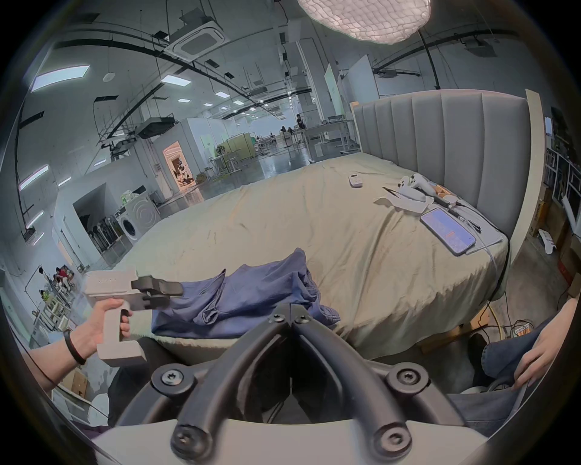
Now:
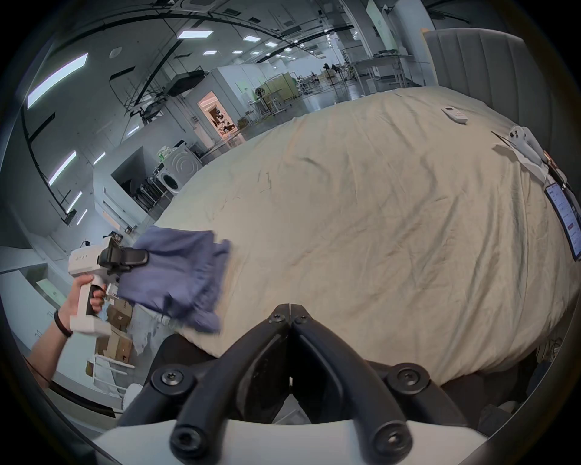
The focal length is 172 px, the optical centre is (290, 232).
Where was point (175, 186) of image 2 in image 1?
[133, 233]
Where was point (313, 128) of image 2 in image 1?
[252, 198]
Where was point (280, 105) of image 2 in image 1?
[237, 165]
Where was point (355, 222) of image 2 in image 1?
[259, 263]
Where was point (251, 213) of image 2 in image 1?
[201, 260]
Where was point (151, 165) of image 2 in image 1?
[111, 205]
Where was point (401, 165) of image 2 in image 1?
[296, 227]
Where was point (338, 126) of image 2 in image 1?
[269, 198]
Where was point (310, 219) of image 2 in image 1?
[236, 262]
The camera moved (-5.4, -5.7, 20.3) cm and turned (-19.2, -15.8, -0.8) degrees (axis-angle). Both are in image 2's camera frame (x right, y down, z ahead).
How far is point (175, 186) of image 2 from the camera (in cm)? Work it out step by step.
Match in image 1: (133, 233)
Lens distortion: too large to triangulate
Depth ≈ 247.2 cm
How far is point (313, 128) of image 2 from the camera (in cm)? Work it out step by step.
Match in image 1: (252, 198)
Lens distortion: too large to triangulate
Depth ≈ 60.6 cm
